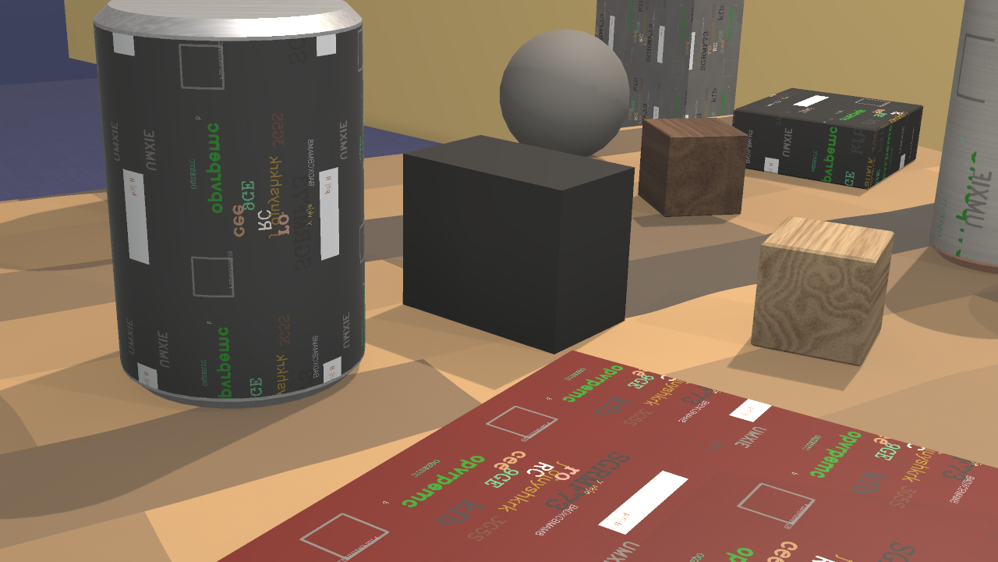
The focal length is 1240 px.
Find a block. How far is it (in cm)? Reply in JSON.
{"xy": [692, 166], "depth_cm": 54.4}
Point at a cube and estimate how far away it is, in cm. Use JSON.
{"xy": [822, 289], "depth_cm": 39.3}
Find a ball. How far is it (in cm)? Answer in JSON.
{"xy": [564, 93], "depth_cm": 60.2}
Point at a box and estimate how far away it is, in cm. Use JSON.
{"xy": [829, 136], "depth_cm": 60.7}
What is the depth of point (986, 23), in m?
0.464
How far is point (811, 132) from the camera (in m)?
0.612
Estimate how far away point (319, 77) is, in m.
0.331
